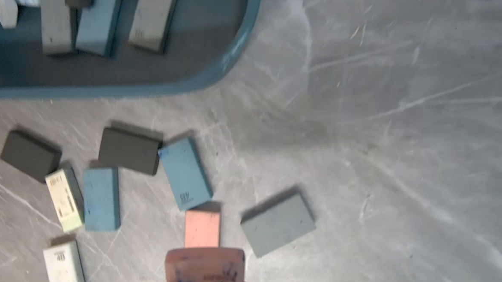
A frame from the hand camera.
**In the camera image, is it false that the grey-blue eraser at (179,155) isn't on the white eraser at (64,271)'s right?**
Yes

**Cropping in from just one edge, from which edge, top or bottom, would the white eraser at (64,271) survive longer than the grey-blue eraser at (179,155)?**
Top

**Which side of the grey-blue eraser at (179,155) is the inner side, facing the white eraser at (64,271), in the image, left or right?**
Left

